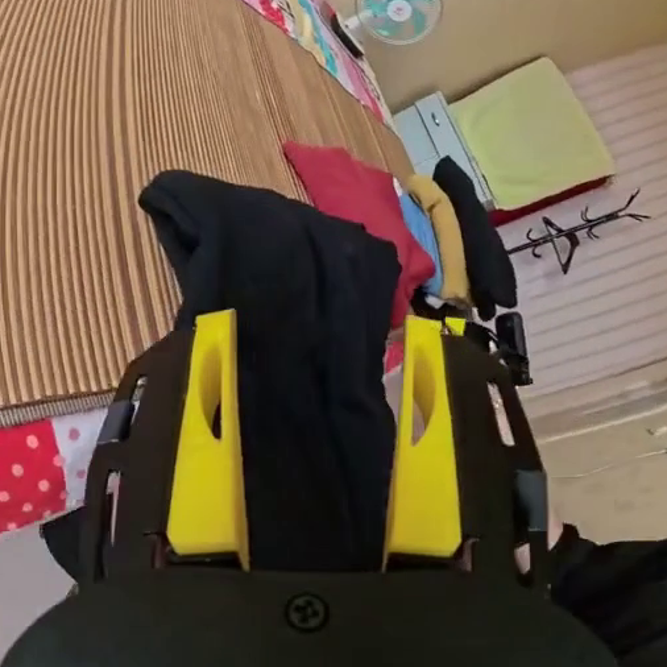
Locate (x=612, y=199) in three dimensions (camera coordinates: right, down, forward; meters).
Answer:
(1.980, -0.931, 2.106)

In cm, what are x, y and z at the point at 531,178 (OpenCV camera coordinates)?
(130.2, -100.2, 211.6)

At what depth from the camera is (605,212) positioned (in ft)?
6.89

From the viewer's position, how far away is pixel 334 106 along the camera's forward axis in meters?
0.89

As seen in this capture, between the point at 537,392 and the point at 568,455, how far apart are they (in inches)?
43.79

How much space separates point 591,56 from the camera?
6.364 feet

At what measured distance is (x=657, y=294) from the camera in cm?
203.3

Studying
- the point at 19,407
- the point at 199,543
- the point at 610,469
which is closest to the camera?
the point at 199,543

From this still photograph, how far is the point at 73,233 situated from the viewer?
0.765 ft

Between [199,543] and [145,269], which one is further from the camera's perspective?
[145,269]

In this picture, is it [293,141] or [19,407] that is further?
[293,141]

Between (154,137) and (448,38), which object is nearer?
(154,137)

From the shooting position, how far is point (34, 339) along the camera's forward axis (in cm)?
19.3

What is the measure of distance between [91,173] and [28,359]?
16.9 cm

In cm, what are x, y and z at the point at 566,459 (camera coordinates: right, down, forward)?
(103.9, 56.5, 142.8)

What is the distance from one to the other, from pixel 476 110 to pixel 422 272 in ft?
7.12

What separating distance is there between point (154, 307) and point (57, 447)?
0.14m

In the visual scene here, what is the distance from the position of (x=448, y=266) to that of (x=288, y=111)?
506 mm

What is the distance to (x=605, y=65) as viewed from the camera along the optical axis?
77.95 inches

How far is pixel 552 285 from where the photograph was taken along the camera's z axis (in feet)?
7.79

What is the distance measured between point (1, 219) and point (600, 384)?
298.9cm

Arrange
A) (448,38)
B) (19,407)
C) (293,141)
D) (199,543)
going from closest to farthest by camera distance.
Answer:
(199,543) < (19,407) < (293,141) < (448,38)

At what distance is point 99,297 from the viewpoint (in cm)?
24.3
